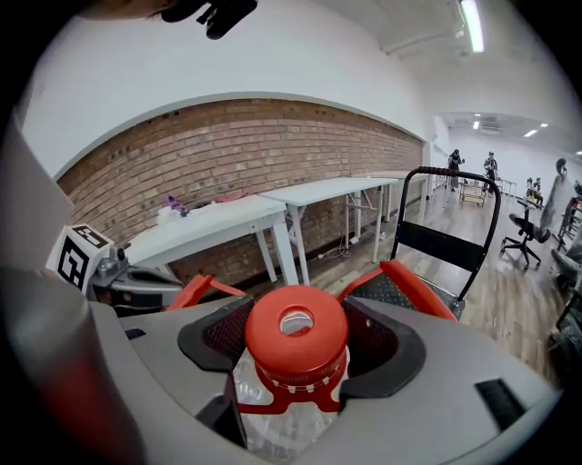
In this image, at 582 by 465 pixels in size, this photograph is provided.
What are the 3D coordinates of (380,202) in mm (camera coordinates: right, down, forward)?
(629, -221, 934)

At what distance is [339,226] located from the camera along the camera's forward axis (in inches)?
58.26

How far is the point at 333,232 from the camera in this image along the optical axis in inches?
57.60

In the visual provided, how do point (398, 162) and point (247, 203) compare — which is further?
point (398, 162)

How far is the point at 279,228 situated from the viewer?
19.33 inches

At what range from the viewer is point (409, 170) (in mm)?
2072

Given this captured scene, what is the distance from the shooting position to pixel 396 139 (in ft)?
5.296

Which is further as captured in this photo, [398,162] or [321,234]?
[398,162]

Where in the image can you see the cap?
[296,341]

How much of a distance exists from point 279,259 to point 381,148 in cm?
195.6

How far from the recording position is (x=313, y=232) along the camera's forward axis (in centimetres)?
132.5

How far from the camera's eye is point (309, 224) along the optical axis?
50.39 inches

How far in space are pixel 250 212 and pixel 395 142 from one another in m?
2.434

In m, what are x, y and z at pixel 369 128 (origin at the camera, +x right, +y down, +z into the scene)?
(0.868, -1.245, 1.300)

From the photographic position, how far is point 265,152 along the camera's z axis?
89.9 cm

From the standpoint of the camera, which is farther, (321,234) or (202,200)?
(321,234)

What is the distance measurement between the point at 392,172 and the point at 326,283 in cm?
160.4

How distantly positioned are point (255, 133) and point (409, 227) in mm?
1159
